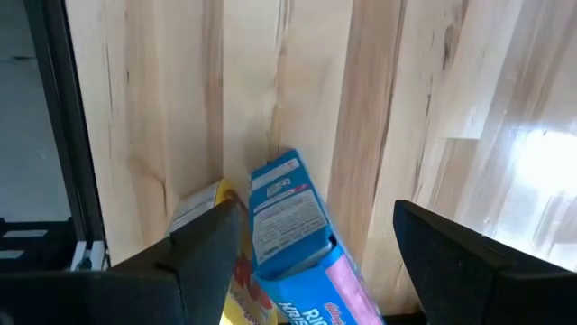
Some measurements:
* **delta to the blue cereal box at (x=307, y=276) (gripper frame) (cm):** 1 to the left, 3 down, 0 forward
